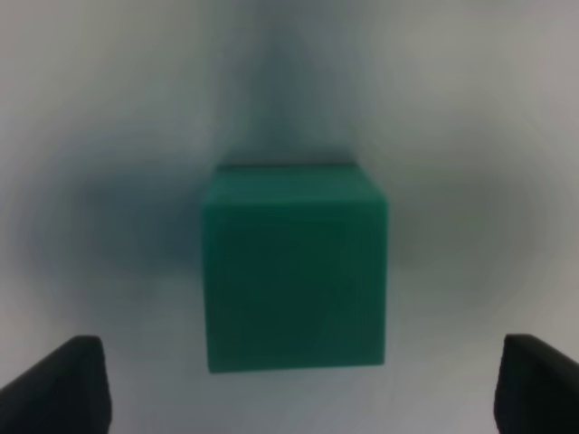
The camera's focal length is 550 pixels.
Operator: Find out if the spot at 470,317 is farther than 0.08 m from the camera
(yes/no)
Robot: Yes.
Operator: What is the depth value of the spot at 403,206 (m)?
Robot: Roughly 0.163 m.
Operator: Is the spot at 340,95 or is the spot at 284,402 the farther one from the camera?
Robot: The spot at 284,402.
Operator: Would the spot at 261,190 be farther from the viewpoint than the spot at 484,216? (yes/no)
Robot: No.
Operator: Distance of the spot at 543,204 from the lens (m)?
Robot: Roughly 0.164 m.
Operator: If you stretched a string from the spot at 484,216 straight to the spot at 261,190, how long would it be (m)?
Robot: Roughly 0.072 m.
